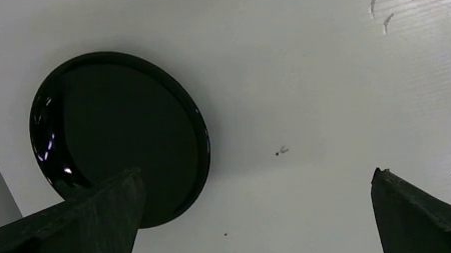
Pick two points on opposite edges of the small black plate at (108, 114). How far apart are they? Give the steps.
Physical span ~ 14.5 cm
Edge pixels: (33, 102), (207, 167)
Span in pixels = sqrt((207 - 33)**2 + (167 - 102)**2) = 186 px
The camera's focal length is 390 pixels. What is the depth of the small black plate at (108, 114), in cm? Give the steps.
Distance = focal length * physical span / span in pixels = 390 * 14.5 / 186 = 30.4 cm
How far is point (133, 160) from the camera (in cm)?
31.9
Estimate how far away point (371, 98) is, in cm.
29.4
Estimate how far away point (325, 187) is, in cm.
32.1
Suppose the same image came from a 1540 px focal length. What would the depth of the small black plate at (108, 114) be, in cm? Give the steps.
Distance = focal length * physical span / span in pixels = 1540 * 14.5 / 186 = 120.1 cm
